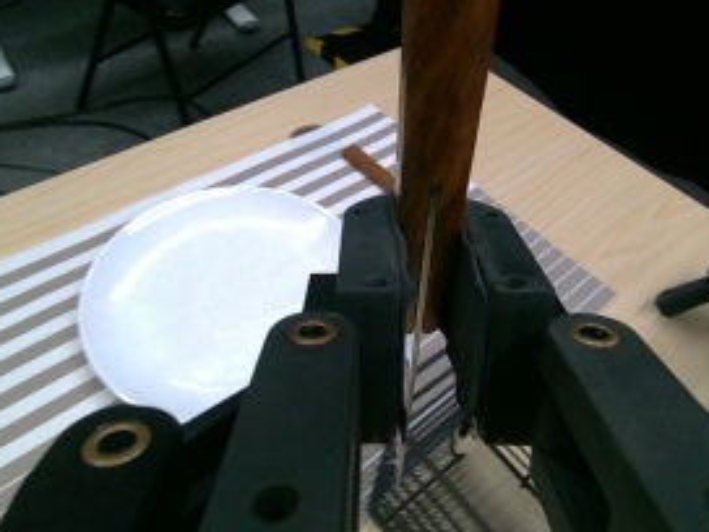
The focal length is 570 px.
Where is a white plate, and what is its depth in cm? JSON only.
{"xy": [202, 272], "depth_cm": 41.5}
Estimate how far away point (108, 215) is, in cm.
45.2
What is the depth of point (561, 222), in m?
0.502
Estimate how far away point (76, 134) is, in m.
1.448
